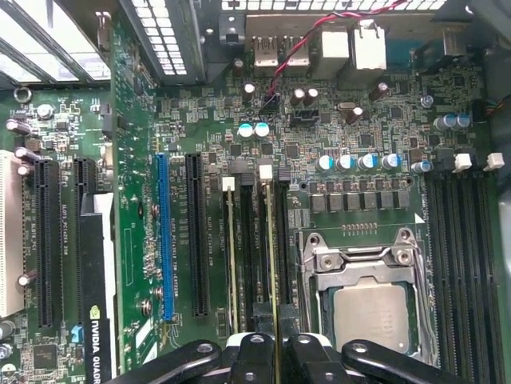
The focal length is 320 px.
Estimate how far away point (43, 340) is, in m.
0.17
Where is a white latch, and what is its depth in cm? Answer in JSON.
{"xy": [265, 170], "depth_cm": 16.8}
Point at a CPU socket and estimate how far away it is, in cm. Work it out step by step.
Pixel: (366, 296)
Edges: (304, 301), (427, 295)
Apparent size = √((427 - 304)² + (301 - 295)²) = 123 px
Real size ≈ 7.4 cm
Distance from the camera = focal length × real size / apparent size = 320 × 7.4 / 123 = 19.3 cm
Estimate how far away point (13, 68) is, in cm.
15.9
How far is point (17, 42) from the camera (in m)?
0.14
